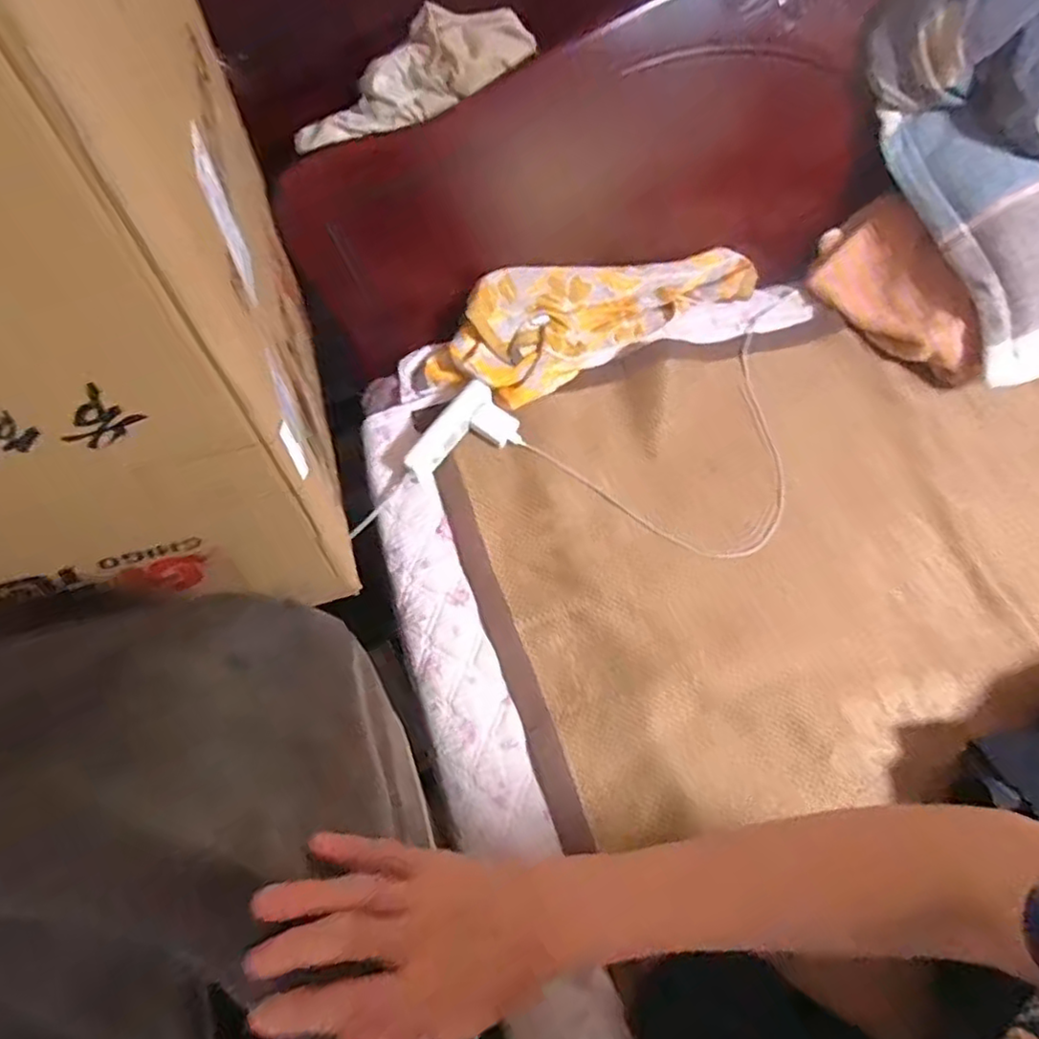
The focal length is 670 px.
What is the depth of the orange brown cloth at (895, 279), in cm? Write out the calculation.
Edges: (851, 216), (966, 384)
Real size ≈ 31.2 cm
Size in the image = sqrt((966 - 851)^2 + (384 - 216)^2) = 204 px
Depth = focal length * real size / size in the image = 670 * 31.2 / 204 = 102.5 cm
